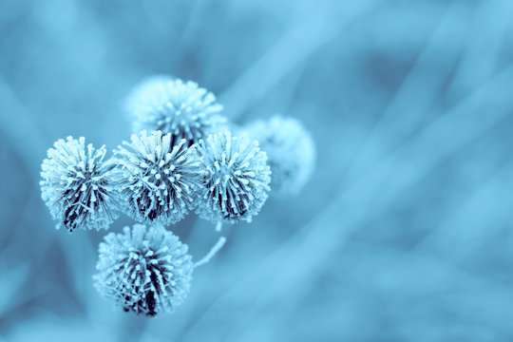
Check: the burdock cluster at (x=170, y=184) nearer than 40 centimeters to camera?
yes
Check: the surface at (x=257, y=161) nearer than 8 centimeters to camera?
no
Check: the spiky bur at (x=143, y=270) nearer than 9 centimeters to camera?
no
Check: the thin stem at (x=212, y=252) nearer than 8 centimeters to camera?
no
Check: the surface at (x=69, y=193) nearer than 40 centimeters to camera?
yes
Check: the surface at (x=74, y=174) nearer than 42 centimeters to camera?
yes
